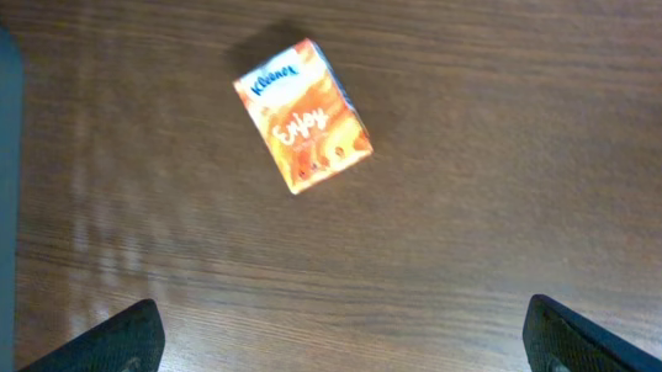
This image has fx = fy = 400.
please estimate depth for the small orange tissue pack at (305, 117)
Reply in plain English. -> The camera depth at the small orange tissue pack at (305, 117) is 23.1 cm.
Am I right that point (466, 97) is closer to the camera than point (572, 360), or not? -> No
What's the range from the camera to point (462, 216)? Reply in plain English. -> Point (462, 216) sits 24.8 cm from the camera.
Who is nearer to the camera, point (475, 65) or point (116, 17)? Reply in plain English. -> Of point (475, 65) and point (116, 17), nearest the camera position is point (475, 65).
For my depth test, please say which of point (261, 335) and point (652, 48) is the farther object. Reply in plain English. -> Between point (652, 48) and point (261, 335), the one that lies farther from the camera is point (261, 335).
Could you work out the distance between the small orange tissue pack at (305, 117) and point (475, 65)? Reply in plain English. -> Between the small orange tissue pack at (305, 117) and point (475, 65), the distance is 10.7 cm.
I'm wondering how far point (462, 216) is from point (572, 360). Reply in plain English. -> Measured in 3D, the distance from point (572, 360) to point (462, 216) is 17.7 cm.
